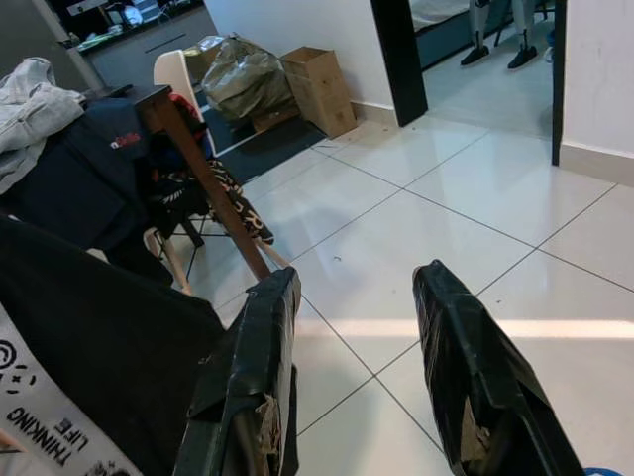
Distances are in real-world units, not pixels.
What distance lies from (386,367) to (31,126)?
861 millimetres

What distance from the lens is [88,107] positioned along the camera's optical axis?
2.667 feet

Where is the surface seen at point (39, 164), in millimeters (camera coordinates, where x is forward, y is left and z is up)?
(734, 513, 134)

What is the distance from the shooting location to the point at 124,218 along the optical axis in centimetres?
83.3

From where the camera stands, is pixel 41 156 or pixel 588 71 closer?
pixel 41 156

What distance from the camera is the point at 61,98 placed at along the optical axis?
29.32 inches

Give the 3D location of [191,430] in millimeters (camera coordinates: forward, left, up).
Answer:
(61, 19, -29)

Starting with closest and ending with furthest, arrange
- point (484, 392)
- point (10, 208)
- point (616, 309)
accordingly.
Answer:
1. point (484, 392)
2. point (10, 208)
3. point (616, 309)

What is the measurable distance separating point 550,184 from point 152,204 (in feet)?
3.720

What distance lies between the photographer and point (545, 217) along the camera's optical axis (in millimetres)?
1130

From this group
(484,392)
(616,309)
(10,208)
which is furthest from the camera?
(616,309)

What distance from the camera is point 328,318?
1.109 m

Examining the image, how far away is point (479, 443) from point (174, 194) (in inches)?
40.22

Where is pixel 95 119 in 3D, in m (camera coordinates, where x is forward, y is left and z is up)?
(0.795, 0.444, 0.234)

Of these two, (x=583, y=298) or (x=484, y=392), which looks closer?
(x=484, y=392)

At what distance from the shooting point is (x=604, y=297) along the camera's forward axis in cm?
90.4

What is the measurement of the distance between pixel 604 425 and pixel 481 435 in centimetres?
87.1

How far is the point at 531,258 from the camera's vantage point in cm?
104.0

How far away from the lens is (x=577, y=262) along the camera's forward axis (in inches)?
39.04

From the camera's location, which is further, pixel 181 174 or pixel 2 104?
pixel 181 174

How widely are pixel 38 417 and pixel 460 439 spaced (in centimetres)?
36.3

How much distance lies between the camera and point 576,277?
962mm

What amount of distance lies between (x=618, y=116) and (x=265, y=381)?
1.296 metres
